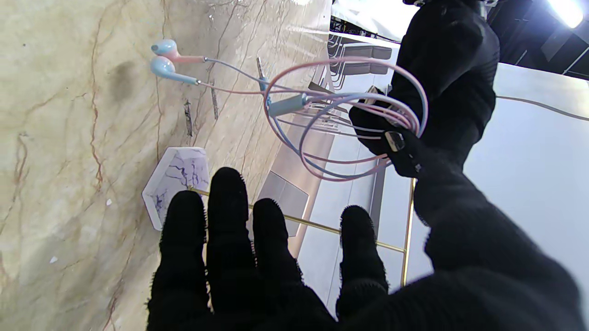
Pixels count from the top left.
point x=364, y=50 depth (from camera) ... 47.2 inches
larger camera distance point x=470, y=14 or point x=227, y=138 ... Point x=227, y=138
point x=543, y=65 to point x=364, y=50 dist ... 127.0 inches
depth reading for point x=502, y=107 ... 38.7 inches
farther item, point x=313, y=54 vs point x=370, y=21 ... Point x=370, y=21
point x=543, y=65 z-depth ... 115.8 inches
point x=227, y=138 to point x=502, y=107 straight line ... 44.0 inches
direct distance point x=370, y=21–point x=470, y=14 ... 162.7 inches
